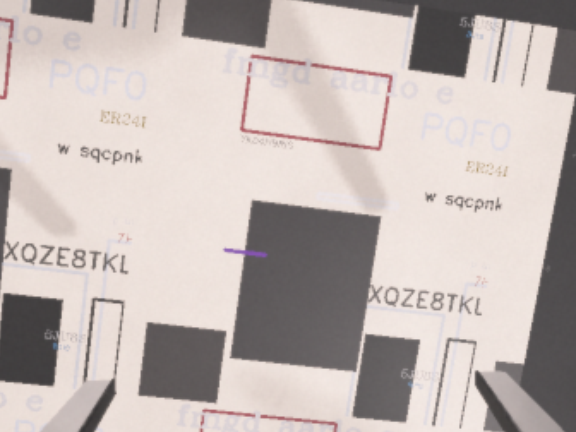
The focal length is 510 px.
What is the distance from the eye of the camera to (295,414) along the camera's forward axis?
0.655 ft

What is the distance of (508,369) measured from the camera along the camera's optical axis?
200 mm

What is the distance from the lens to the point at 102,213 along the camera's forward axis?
0.583ft

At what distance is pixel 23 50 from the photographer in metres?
0.163

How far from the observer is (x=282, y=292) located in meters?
0.188

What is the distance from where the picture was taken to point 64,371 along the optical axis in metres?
0.191

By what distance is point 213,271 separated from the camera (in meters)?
0.185

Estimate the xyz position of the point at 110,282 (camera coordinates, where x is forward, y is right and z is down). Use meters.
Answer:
(0.184, -0.062, 0.022)

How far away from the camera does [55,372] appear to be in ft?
0.626

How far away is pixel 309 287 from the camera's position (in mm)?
188
